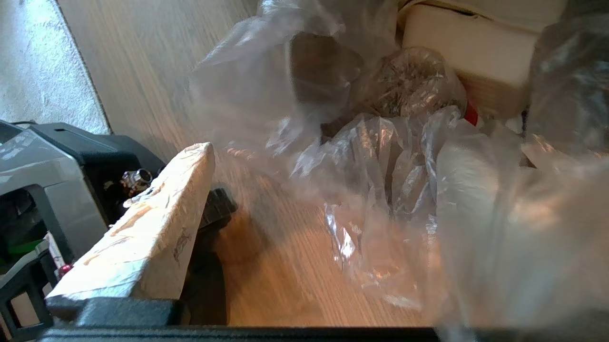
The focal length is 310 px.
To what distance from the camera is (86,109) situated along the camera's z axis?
27.78 inches

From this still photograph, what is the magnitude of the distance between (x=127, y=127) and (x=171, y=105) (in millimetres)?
130

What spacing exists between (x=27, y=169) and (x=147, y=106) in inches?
10.65

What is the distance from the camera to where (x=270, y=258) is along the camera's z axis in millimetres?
584

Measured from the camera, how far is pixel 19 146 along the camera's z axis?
43.1cm

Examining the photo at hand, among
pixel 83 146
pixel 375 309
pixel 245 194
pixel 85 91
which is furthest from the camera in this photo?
pixel 85 91

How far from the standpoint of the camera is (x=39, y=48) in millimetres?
750

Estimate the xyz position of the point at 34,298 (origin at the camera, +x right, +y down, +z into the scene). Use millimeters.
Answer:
(-473, 218, 533)

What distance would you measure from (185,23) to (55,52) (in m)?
0.384

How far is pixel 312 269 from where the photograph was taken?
54.7 cm

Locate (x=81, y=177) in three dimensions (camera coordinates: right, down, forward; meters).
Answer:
(-0.273, 0.004, 0.372)

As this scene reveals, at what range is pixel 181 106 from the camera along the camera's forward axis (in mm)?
616

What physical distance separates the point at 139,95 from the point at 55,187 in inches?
12.47

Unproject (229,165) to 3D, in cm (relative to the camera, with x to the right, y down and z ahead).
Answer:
(-14.7, -1.8, 59.8)

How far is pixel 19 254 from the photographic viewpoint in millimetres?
547

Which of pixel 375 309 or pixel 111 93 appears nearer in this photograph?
pixel 375 309

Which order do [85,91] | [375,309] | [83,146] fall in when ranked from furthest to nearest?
[85,91] → [375,309] → [83,146]

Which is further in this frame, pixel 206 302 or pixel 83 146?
pixel 206 302

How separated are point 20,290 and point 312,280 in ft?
1.717

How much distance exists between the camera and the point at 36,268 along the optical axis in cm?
52.9

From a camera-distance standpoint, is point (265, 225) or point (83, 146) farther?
point (265, 225)

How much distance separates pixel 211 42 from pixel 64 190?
0.357 m

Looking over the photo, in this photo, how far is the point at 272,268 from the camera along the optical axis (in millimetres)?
585
